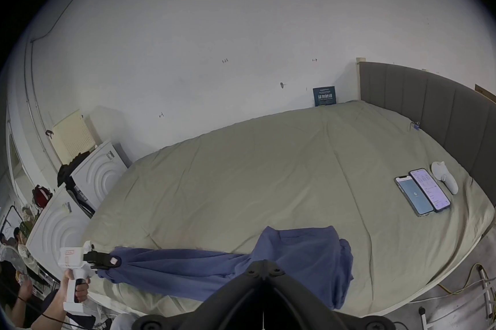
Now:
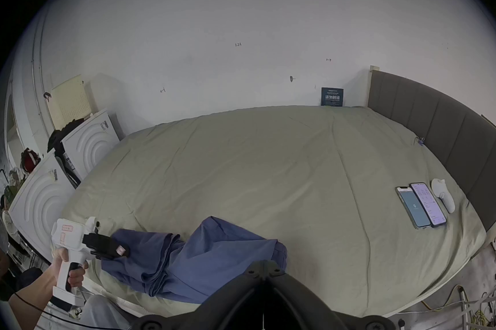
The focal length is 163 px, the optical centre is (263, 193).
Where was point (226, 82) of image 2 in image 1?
[220, 98]
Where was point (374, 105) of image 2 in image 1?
[367, 97]
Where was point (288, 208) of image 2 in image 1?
[290, 214]
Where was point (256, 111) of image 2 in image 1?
[253, 123]
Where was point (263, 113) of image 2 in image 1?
[260, 124]
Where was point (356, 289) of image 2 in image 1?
[360, 284]
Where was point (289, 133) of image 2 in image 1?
[286, 140]
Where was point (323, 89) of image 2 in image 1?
[314, 90]
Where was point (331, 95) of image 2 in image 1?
[323, 95]
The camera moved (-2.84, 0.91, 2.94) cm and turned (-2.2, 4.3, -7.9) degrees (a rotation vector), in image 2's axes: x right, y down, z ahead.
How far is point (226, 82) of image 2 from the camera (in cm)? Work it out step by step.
Same point in image 1: (220, 98)
Lens distortion: too large to triangulate
Depth ≈ 95.5 cm
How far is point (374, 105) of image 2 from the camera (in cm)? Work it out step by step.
Same point in image 1: (367, 97)
Lens distortion: too large to triangulate
Depth ≈ 82.8 cm
